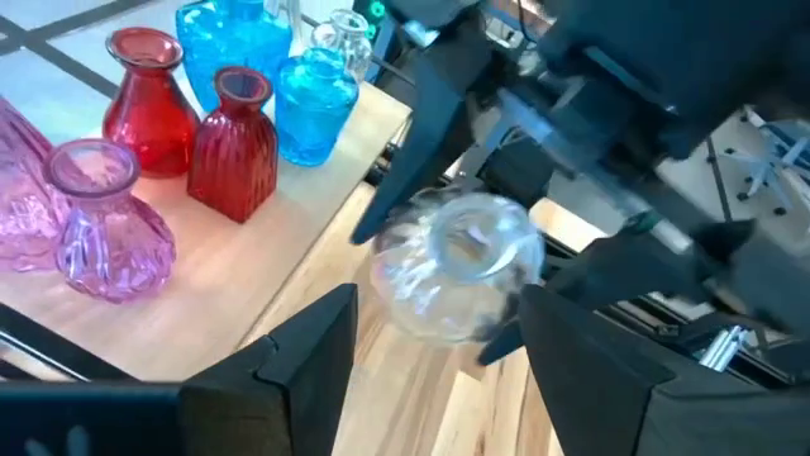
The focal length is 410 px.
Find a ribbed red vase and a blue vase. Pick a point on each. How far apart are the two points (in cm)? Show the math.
Ribbed red vase: pixel (234, 160), depth ≈ 28.8 cm
Blue vase: pixel (232, 33), depth ≈ 31.1 cm
Gap in the image plane ≈ 10.2 cm
Depth gap = 31.1 - 28.8 = 2.3 cm
Straight-line distance = √(gap in the image plane² + depth gap²) = √(10.2² + 2.3²) = 10.5 cm
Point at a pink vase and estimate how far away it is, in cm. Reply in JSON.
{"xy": [117, 255], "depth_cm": 22.2}
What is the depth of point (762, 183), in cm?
320.9
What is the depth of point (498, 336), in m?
0.153
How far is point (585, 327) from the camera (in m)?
0.079
